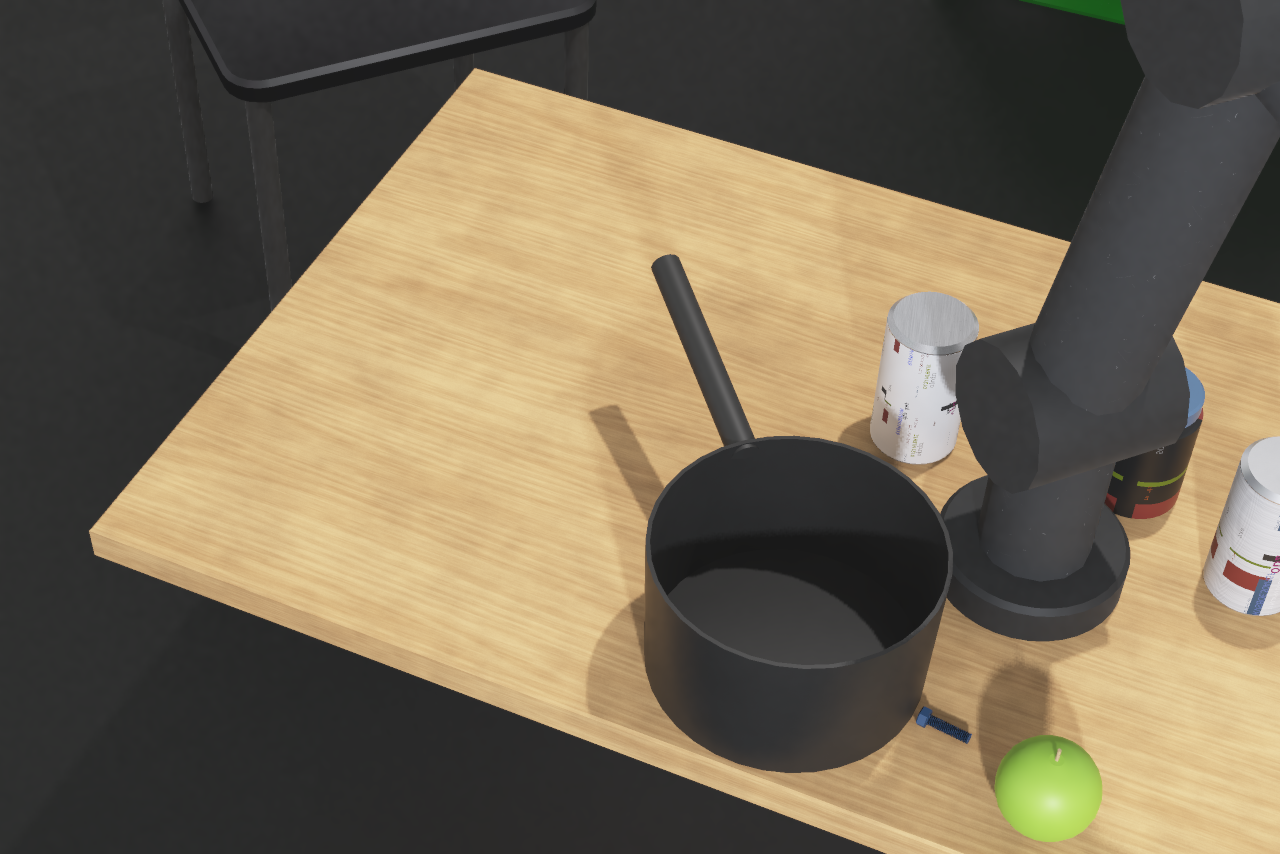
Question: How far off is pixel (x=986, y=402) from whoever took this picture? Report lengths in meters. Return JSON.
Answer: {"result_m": 1.38}

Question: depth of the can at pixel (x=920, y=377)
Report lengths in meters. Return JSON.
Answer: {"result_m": 1.52}

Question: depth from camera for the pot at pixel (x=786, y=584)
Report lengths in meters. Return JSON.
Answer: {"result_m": 1.50}

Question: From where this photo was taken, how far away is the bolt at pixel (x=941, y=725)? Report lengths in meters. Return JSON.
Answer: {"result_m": 1.41}

